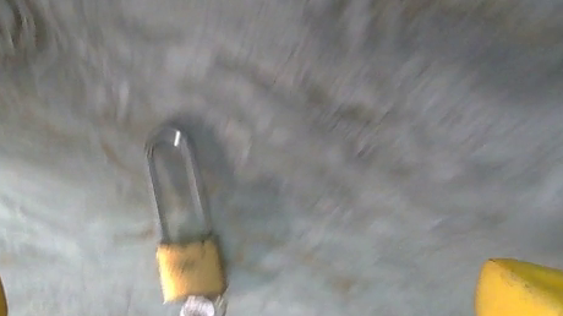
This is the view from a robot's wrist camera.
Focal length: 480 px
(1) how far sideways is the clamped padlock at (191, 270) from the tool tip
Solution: 2.1 centimetres to the left.
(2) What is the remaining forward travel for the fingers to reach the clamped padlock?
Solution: 9.9 centimetres.
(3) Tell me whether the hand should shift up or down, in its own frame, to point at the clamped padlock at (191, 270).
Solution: Down.
